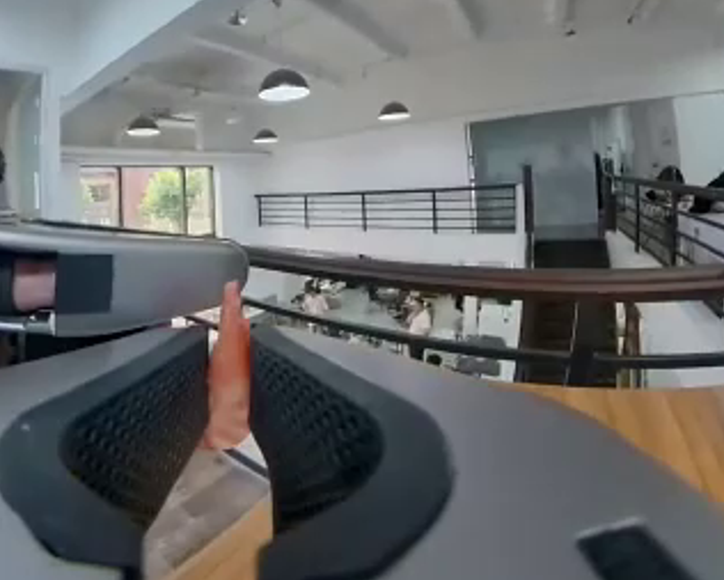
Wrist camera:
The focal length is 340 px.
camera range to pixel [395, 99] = 574 centimeters
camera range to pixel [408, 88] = 557 centimeters
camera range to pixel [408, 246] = 667 centimeters
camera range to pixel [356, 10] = 368 centimeters
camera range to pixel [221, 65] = 423 centimeters
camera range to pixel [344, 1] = 341 centimeters
